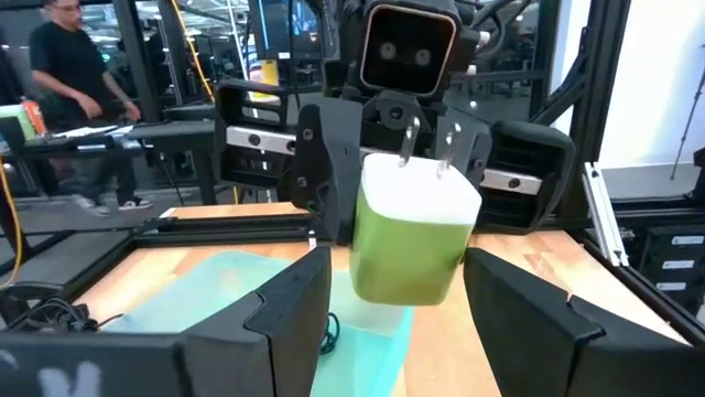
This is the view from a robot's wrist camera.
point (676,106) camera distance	2928 mm.
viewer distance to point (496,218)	205 mm.
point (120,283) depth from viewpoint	505 mm.
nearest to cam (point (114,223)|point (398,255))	Point (398,255).
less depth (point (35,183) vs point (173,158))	Point (173,158).
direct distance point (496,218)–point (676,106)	3839 mm.
